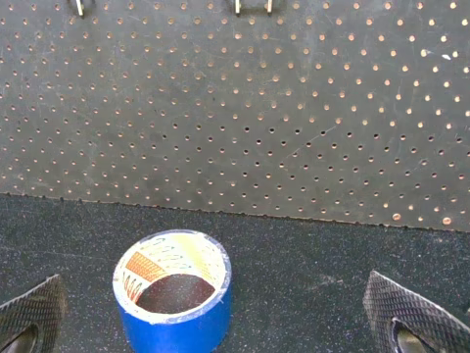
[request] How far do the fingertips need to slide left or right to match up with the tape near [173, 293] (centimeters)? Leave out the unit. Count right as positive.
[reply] -4.0
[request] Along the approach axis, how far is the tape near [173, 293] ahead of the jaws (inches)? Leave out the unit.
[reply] 5.1
